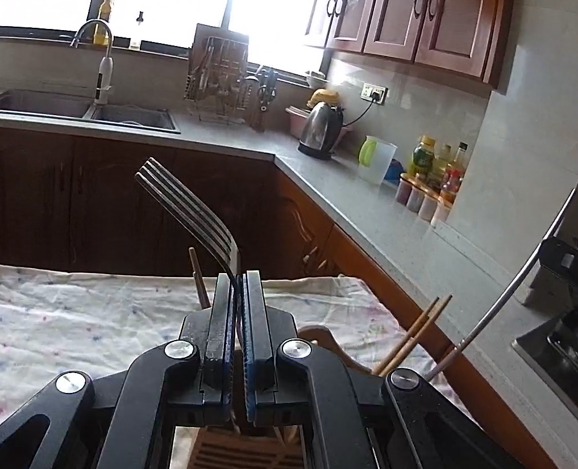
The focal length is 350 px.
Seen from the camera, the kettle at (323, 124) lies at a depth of 1.356 m.
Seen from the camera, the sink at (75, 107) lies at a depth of 1.212 m.
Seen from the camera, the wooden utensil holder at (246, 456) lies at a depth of 0.249 m.
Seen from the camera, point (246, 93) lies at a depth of 1.486 m.
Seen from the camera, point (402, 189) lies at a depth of 1.154 m.
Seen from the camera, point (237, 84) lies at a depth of 1.436 m.
